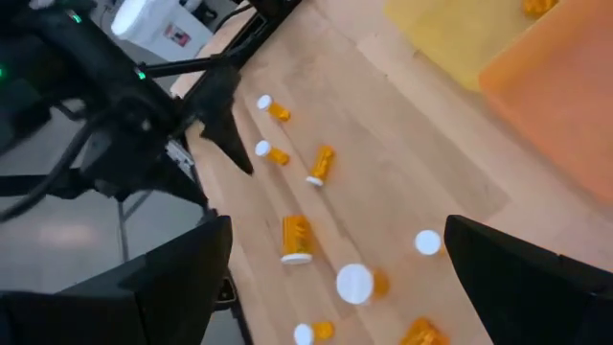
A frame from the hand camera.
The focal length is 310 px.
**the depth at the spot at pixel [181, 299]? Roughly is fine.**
About 7 centimeters

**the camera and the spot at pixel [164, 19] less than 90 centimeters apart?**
No

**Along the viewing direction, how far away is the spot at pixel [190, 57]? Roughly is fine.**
About 233 centimeters

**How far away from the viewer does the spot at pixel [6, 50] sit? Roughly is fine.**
About 20 centimeters

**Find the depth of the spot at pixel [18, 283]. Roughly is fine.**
About 326 centimeters

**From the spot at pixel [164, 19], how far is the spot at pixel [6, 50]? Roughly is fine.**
About 219 centimeters

